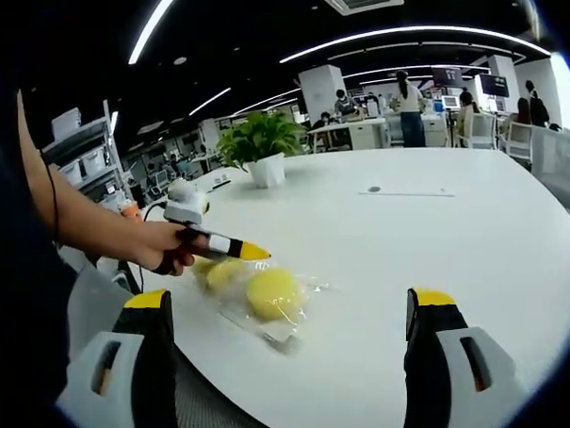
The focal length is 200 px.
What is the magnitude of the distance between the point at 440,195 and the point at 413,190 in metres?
0.09

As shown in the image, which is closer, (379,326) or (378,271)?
(379,326)

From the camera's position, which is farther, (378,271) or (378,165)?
(378,165)

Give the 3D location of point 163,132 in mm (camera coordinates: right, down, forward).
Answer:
(-4142, -2705, 5396)

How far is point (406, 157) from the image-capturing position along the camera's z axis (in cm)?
74.3

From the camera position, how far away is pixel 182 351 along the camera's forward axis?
226 mm

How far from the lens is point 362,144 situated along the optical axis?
113.59 inches

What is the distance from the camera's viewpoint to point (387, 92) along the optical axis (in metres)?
5.25

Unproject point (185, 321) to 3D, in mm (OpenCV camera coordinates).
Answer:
(-178, 194, 284)

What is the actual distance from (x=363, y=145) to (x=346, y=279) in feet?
10.10

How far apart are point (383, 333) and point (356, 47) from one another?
5543 millimetres

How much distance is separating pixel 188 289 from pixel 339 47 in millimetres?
5367

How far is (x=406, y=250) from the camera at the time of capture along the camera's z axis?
0.991 ft

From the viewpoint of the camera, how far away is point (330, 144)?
3.75m

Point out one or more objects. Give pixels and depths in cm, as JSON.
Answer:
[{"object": "bag", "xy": [260, 299], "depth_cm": 26.1}]

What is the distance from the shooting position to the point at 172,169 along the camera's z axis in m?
5.28

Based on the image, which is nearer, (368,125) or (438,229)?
(438,229)

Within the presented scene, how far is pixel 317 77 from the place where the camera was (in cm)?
477.7
